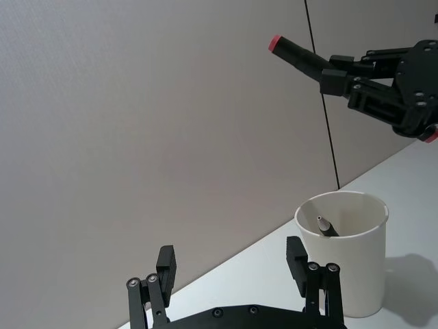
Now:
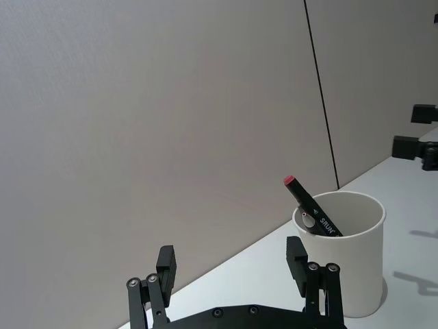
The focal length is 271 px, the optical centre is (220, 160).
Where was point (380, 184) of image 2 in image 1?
[381, 184]
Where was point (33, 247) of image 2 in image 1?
[33, 247]
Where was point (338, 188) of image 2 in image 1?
[338, 188]
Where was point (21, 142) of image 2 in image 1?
[21, 141]
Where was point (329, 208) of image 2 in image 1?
[330, 208]
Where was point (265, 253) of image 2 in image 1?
[265, 253]
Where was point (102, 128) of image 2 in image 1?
[102, 127]
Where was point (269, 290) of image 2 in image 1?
[270, 290]
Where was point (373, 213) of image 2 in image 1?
[376, 213]
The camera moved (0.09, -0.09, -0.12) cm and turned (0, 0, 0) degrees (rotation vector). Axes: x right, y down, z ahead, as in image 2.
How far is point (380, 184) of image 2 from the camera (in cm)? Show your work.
Match in image 1: (381, 184)
Lens distortion: small
Corrected for the turn = (381, 184) rotated by (0, 0, 0) degrees = (381, 184)
Shift in x = 381 - 380 = 1 px, too small to triangulate
Estimated depth ≈ 50.2 cm
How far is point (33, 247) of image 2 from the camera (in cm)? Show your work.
Match in image 1: (33, 247)
Lens distortion: small
Corrected for the turn = (33, 247) rotated by (0, 0, 0) degrees = (33, 247)
Shift in x = 33 - 33 = 0 px, too small to triangulate
Estimated depth ≈ 29.8 cm
